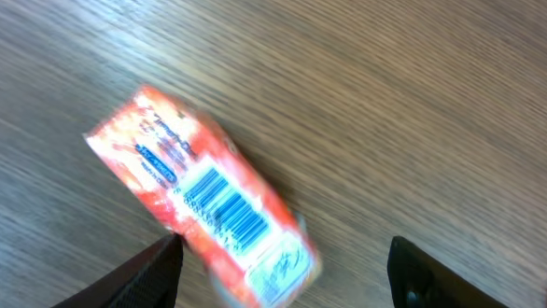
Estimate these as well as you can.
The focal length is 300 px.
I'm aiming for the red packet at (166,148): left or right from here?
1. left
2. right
1. left

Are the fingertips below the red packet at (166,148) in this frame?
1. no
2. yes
2. yes

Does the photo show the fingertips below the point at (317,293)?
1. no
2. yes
1. no

